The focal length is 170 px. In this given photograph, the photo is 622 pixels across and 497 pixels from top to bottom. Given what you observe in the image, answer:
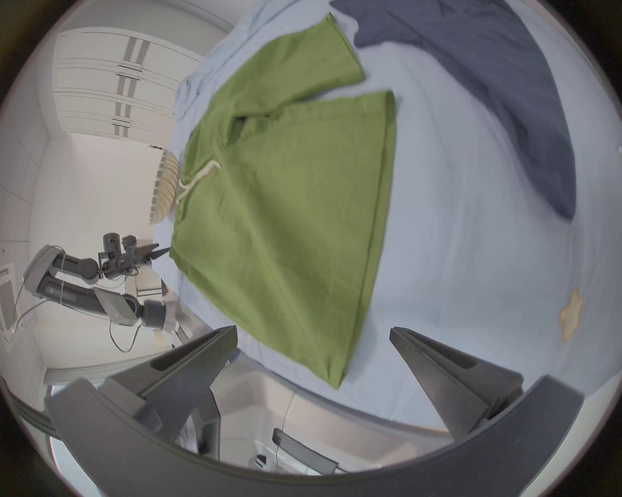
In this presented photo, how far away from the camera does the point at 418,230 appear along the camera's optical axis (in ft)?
0.329

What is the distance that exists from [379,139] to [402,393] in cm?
20.2

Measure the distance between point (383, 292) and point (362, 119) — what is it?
5.52 inches

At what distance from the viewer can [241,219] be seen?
0.662 feet

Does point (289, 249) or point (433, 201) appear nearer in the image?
point (433, 201)

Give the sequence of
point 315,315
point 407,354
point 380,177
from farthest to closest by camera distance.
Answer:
1. point 315,315
2. point 380,177
3. point 407,354

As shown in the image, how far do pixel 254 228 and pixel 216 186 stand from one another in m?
0.140

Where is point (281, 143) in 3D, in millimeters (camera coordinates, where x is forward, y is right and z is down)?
(167, -33, -117)

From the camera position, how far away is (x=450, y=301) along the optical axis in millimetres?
87

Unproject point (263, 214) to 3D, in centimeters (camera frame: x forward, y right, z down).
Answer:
(17.0, -4.9, -3.6)

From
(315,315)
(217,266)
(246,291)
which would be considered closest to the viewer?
(315,315)

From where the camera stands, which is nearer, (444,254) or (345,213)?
(444,254)

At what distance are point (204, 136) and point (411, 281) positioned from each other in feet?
1.367

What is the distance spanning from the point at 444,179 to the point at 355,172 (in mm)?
65

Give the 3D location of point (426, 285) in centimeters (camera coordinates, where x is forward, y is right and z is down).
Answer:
(9.7, 7.7, 2.4)

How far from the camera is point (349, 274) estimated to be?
0.127 m

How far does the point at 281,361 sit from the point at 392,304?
14.3cm

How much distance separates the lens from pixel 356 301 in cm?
12.4

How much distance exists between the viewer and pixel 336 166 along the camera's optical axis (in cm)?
13.2

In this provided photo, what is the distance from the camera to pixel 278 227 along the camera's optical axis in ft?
0.526

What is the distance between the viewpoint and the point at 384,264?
114 mm

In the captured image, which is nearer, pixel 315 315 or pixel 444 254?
pixel 444 254

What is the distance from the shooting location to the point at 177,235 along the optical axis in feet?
1.108
